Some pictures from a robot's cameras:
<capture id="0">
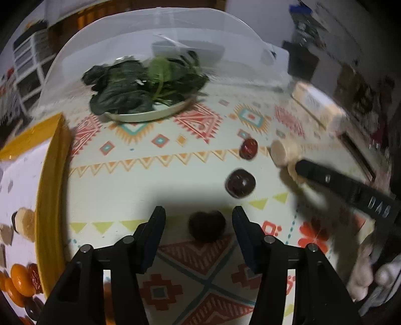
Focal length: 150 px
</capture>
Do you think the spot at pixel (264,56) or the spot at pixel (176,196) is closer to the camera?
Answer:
The spot at pixel (176,196)
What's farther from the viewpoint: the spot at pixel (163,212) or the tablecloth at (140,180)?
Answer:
The tablecloth at (140,180)
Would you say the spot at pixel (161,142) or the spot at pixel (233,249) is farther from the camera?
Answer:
The spot at pixel (161,142)
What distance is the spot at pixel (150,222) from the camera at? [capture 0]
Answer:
0.093m
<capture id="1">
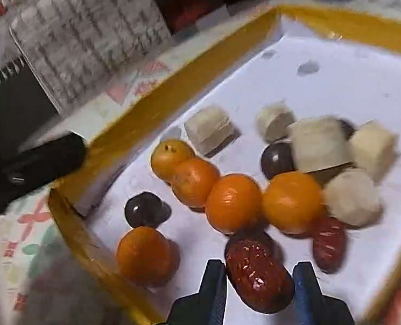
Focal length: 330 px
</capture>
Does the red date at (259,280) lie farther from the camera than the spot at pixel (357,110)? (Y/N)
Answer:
N
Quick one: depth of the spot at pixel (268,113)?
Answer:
0.236m
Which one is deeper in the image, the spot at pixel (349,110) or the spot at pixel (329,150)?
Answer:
The spot at pixel (349,110)
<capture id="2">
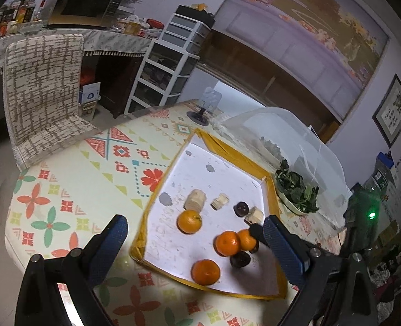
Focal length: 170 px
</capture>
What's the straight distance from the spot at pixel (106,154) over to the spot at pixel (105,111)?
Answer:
1.593m
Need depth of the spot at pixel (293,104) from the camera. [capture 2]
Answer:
1.357m
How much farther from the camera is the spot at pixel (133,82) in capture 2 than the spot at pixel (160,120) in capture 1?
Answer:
1.093m
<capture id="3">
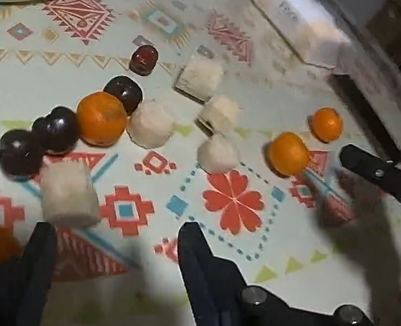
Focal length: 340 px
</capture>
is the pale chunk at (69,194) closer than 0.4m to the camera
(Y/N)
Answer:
Y
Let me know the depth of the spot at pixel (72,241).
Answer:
0.169m
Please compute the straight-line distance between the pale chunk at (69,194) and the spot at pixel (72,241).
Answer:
0.032m
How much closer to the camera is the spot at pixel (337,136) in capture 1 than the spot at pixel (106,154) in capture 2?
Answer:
0.076m
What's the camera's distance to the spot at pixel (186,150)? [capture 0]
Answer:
0.177m
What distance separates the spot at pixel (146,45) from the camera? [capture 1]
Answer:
0.948m
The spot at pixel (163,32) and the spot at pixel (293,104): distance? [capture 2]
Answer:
1.357m
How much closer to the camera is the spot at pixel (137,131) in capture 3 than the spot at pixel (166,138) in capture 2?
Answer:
0.159m
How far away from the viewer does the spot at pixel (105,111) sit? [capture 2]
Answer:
1.504m
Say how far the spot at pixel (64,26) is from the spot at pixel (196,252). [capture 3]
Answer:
0.244m
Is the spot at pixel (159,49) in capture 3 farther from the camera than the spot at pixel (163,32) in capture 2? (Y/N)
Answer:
N
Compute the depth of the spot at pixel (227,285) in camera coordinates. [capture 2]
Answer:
0.186m
